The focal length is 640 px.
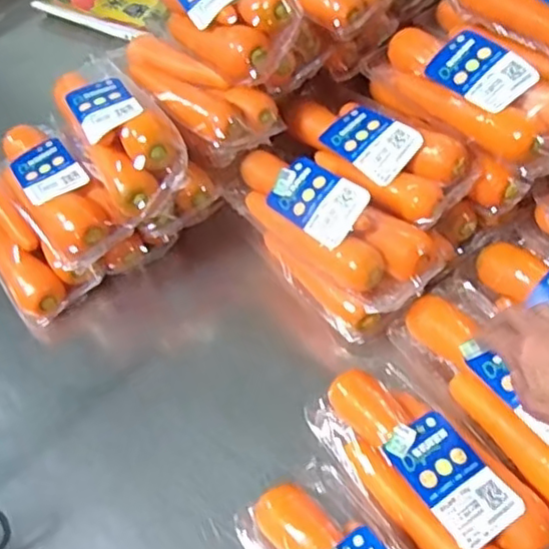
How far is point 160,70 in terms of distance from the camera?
70.9 cm

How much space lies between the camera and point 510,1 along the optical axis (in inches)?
25.34

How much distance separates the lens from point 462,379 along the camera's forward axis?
0.566m

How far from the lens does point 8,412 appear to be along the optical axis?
601 millimetres

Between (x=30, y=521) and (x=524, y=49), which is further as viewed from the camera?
(x=524, y=49)

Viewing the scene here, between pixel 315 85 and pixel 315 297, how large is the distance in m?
0.249

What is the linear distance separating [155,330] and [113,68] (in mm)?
296

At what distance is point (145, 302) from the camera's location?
27.50 inches

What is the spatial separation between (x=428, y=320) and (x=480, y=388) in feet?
0.262

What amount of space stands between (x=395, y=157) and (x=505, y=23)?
180 millimetres

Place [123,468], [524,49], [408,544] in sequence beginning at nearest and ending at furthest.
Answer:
1. [408,544]
2. [123,468]
3. [524,49]

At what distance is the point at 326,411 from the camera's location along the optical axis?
1.825 ft

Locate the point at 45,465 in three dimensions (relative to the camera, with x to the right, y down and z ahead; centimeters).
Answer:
(-20.6, 17.2, 57.5)

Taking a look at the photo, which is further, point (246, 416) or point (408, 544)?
point (246, 416)

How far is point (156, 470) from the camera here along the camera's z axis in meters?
0.568

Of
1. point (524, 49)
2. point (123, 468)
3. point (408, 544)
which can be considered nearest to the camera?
point (408, 544)

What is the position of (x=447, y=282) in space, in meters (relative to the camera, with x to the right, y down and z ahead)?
(0.170, 0.007, 0.637)

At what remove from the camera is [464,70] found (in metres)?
0.627

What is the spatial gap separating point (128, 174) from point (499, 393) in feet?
1.237

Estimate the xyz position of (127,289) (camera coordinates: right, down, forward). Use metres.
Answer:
(-0.159, 0.016, 0.693)

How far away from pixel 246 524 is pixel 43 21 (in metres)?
0.845

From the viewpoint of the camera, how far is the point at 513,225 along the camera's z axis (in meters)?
0.676
